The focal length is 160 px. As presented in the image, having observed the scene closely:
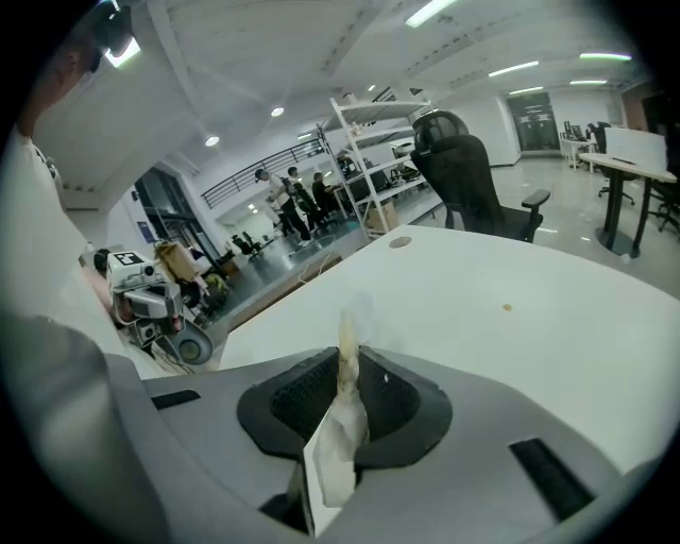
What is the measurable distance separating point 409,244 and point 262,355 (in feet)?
1.249

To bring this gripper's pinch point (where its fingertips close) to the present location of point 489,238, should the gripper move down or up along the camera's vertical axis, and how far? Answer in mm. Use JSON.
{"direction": "up", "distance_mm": 116}

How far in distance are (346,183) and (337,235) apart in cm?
89.6

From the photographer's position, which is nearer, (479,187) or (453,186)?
(479,187)

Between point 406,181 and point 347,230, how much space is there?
1.242 metres

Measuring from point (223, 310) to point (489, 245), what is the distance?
314.5 centimetres

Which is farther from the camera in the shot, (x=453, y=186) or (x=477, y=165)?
(x=453, y=186)

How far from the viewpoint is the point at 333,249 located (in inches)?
99.78

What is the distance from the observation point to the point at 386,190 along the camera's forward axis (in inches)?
85.52

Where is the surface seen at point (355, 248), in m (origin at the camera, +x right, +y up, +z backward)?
(0.136, 0.385, -2.613)

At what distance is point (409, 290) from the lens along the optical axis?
0.793 feet

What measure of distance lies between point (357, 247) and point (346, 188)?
936mm

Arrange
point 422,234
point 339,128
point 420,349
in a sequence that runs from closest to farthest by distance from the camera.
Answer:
point 420,349 < point 422,234 < point 339,128

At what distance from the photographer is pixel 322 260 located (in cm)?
231.0

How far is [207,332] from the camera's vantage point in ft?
6.399

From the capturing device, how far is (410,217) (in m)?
2.294

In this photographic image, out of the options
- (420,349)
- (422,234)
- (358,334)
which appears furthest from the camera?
(422,234)

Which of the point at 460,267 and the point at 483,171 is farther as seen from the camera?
the point at 483,171

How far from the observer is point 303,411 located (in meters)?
0.067

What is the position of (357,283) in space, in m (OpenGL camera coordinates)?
(0.021, -0.023, -0.323)

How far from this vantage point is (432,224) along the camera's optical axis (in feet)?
7.022

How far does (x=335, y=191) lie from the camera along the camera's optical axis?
10.851ft

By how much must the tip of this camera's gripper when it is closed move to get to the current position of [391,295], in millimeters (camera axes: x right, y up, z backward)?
(77, 14, -143)

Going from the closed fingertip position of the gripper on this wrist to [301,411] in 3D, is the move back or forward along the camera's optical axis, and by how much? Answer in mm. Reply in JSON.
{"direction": "back", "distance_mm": 41}

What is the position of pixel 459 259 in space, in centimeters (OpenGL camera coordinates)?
(19.1, 2.0, -24.2)

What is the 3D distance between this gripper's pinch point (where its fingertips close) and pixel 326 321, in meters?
0.166

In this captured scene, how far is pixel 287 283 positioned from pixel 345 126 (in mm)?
2113
